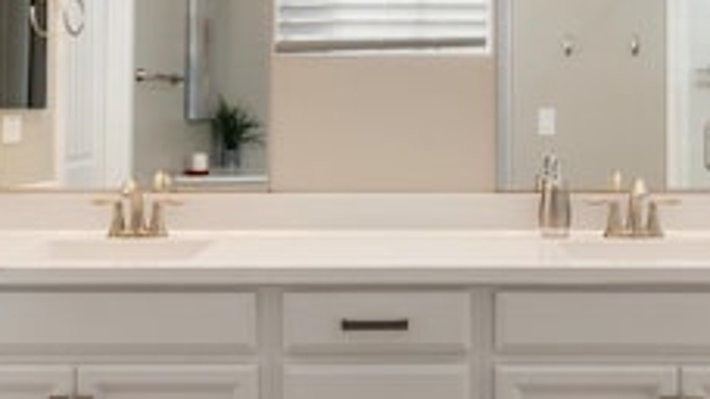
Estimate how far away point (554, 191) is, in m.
2.775
